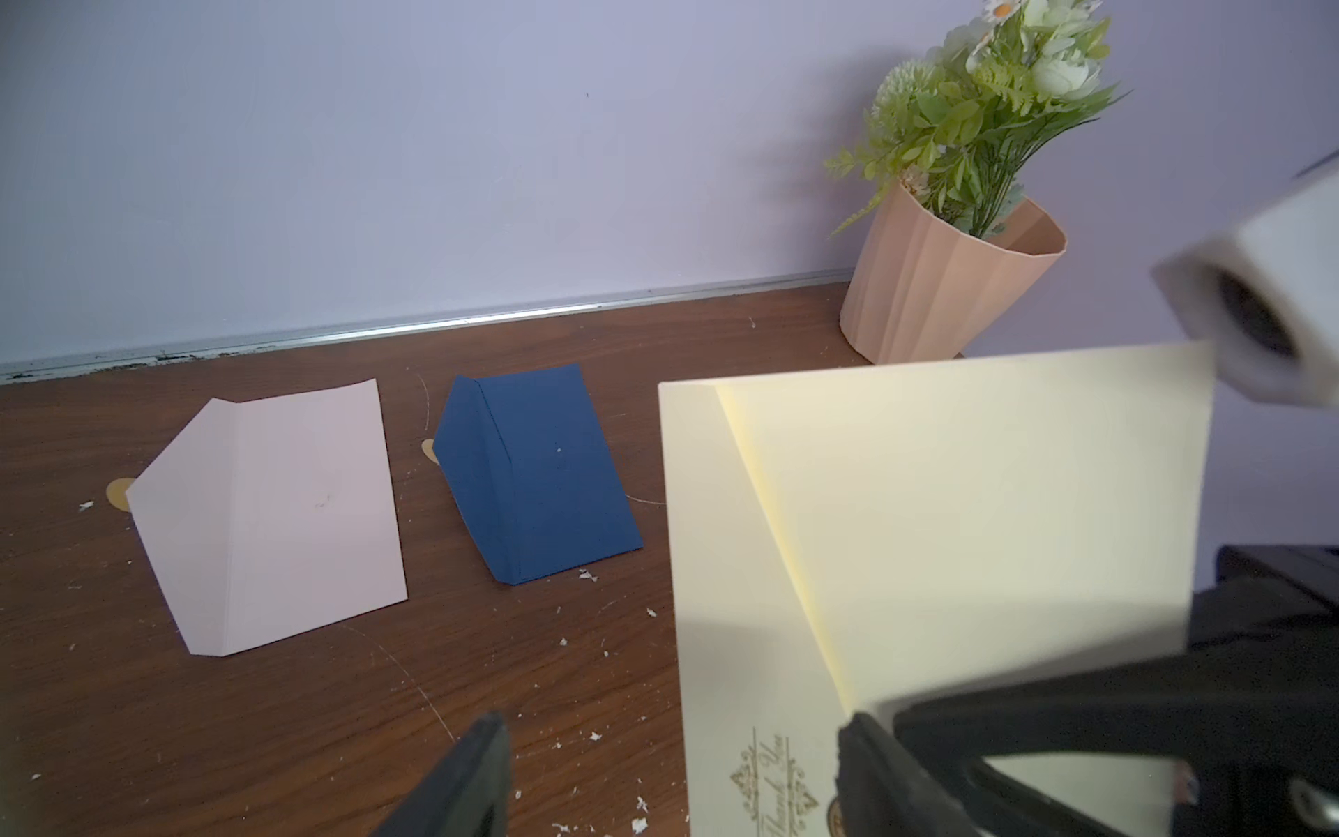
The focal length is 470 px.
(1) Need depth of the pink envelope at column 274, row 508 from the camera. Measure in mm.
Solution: 372 millimeters
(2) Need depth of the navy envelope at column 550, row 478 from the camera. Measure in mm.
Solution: 430 millimeters
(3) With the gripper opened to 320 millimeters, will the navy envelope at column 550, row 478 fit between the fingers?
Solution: Yes
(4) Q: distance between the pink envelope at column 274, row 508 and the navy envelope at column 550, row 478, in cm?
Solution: 21.3 centimeters
